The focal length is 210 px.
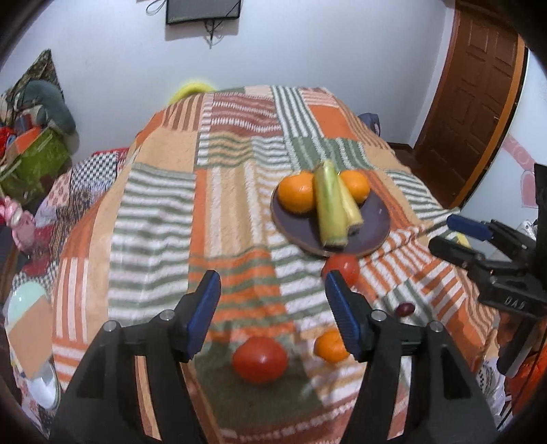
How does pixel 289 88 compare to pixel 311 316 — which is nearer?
pixel 311 316

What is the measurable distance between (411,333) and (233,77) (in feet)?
4.529

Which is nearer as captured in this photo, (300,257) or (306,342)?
(306,342)

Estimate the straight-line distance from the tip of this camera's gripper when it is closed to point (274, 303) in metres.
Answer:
0.108

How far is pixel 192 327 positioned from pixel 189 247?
214 millimetres

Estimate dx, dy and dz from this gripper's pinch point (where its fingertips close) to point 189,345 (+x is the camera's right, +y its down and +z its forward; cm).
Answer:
(-2.9, 0.9, -7.1)

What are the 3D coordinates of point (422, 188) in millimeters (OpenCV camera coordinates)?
(377, -80, 431)

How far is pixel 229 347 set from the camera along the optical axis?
181 millimetres

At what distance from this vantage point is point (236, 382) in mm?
154

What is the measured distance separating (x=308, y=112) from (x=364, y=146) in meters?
0.189

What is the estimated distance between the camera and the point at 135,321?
0.190 metres

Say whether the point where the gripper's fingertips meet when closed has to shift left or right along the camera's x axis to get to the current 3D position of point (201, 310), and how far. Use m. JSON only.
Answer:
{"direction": "left", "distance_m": 0.031}

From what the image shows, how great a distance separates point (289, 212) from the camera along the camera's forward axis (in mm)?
318

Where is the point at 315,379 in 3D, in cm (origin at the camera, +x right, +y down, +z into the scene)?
(4.1, 15.7, 16.0)

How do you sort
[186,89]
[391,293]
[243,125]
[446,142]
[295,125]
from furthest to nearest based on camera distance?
[446,142]
[186,89]
[295,125]
[243,125]
[391,293]

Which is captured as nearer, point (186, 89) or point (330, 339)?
point (330, 339)

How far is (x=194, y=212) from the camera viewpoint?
319 mm

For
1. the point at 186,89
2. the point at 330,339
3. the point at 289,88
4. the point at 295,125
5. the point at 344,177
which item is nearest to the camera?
the point at 330,339

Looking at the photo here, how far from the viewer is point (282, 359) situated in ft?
0.515

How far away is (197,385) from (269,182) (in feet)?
1.062

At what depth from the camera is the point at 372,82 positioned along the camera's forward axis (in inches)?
50.28

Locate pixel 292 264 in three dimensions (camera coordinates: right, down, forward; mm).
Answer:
(23, 55, 259)

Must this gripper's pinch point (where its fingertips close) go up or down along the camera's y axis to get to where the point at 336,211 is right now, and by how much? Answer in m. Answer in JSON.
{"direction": "up", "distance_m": 0.045}

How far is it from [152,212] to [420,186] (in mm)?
581

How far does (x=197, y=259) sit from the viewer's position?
25.2 centimetres

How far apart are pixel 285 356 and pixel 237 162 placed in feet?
1.138

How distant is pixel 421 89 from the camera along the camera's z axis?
1380mm
